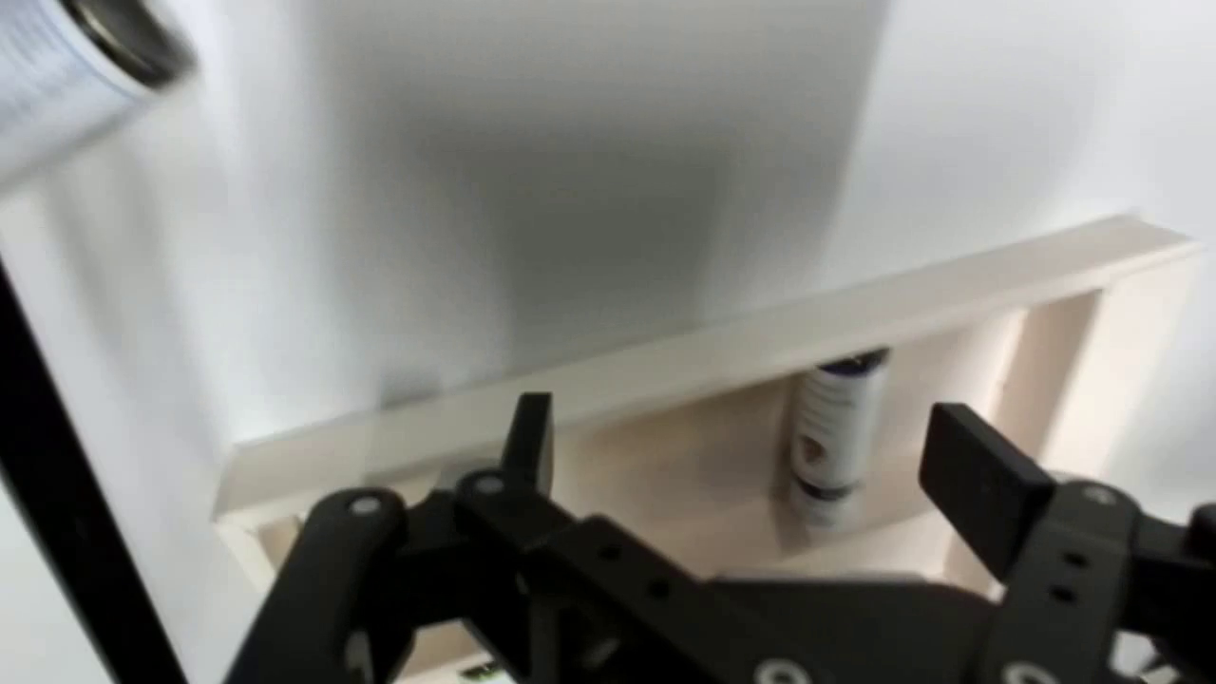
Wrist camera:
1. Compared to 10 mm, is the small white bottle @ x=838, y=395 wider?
Yes
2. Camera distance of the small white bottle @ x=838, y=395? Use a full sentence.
Measured from the camera, the small white bottle @ x=838, y=395 is 0.204 m away.
